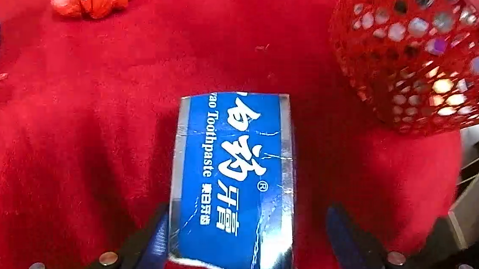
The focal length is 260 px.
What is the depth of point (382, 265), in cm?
7.0
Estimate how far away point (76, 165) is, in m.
0.124
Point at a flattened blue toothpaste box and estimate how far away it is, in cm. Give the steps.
Location: (236, 183)
Opposite edges: (171, 184), (294, 184)
Span in the image = 294 − 171 = 123 px
Physical span ≈ 5.5 cm
Depth = focal length × physical span / span in the image = 260 × 5.5 / 123 = 11.6 cm
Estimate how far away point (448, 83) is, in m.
0.124
